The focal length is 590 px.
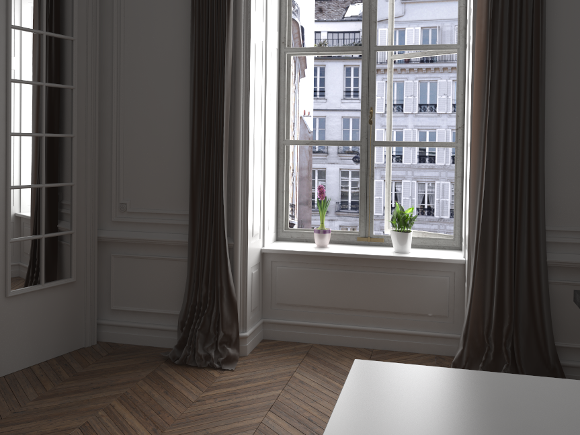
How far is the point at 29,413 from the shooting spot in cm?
337

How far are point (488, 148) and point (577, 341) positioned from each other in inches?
51.7

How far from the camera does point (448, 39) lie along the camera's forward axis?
700 centimetres

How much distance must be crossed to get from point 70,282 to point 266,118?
179 cm

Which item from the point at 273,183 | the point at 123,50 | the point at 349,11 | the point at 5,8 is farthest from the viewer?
the point at 349,11

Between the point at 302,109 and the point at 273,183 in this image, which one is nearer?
the point at 273,183

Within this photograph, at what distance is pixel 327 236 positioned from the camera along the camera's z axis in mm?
4520

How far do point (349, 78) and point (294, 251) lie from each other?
3.61 metres

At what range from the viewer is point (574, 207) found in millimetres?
3620

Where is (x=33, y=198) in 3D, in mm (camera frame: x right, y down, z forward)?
(-1660, -126, 3919)

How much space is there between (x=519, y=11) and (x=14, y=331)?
373 cm

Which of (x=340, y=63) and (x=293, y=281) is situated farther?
(x=340, y=63)

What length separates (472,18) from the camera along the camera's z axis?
3.63 metres

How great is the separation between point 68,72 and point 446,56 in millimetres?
4642

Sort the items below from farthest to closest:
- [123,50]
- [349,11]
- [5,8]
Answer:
[349,11]
[123,50]
[5,8]

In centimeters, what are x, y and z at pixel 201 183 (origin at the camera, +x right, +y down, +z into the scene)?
(-61, -23, 412)

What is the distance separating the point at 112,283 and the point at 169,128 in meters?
1.22

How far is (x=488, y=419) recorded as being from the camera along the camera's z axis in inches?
63.3

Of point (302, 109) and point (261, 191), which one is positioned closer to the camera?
point (261, 191)

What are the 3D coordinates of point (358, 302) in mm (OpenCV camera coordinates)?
(500, 617, 4390)

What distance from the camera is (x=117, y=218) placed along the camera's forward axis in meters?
4.41

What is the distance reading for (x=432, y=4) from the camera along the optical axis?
7.01 metres

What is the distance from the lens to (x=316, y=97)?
742 cm
